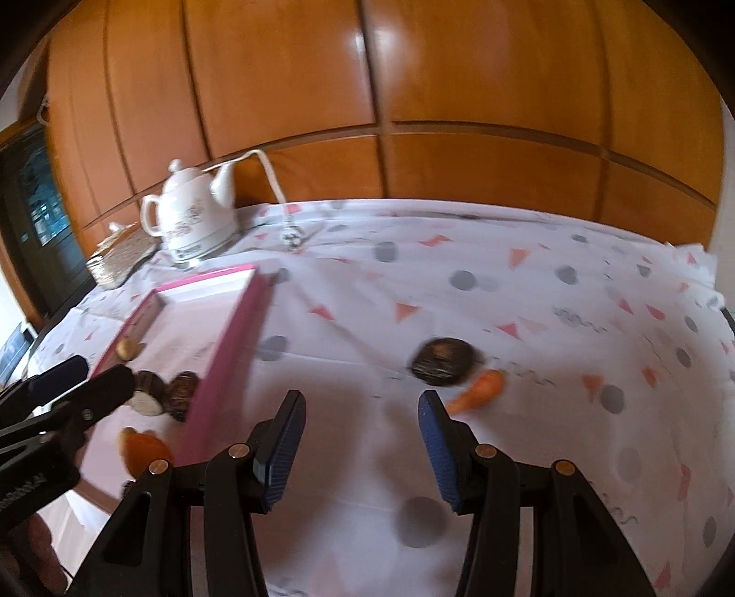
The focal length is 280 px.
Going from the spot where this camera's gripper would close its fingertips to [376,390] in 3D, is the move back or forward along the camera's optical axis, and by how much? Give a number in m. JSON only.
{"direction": "forward", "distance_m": 0.073}

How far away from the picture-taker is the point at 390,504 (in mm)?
136

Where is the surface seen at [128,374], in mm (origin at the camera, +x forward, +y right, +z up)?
(103, -115, -27)

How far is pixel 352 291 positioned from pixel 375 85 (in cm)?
33.7

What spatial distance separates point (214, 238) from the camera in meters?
0.428

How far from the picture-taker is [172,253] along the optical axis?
16.80 inches

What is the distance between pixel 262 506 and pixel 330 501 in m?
0.096

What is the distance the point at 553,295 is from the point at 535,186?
0.722 feet

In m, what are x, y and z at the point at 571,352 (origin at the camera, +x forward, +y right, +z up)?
(0.200, 0.187, -0.029)

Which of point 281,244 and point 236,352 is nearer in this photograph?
point 236,352

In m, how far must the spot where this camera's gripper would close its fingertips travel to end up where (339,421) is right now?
0.065

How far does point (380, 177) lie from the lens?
43.3cm

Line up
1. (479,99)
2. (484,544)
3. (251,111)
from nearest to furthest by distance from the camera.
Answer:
(484,544) < (479,99) < (251,111)

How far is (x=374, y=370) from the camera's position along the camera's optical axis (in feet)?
0.710

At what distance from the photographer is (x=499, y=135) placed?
0.325 meters

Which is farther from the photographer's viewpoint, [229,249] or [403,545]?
[229,249]

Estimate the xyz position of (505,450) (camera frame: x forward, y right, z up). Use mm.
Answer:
(151, 93, -84)

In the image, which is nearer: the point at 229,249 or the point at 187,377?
the point at 187,377

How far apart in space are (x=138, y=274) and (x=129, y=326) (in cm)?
30.7

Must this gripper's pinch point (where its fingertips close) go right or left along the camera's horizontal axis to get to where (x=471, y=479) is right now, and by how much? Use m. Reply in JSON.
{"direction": "right", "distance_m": 0.031}

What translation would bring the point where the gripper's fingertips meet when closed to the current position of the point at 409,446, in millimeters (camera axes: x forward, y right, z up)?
(36, 30, -44)

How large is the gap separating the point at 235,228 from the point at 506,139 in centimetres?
49.0

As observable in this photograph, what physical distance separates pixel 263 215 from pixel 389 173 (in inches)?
9.61

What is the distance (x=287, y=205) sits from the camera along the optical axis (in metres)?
0.467

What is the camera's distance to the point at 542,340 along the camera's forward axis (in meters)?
0.217

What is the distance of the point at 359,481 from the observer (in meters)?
0.150

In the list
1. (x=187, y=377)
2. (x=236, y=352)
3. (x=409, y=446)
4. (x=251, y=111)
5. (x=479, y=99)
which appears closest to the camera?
(x=409, y=446)
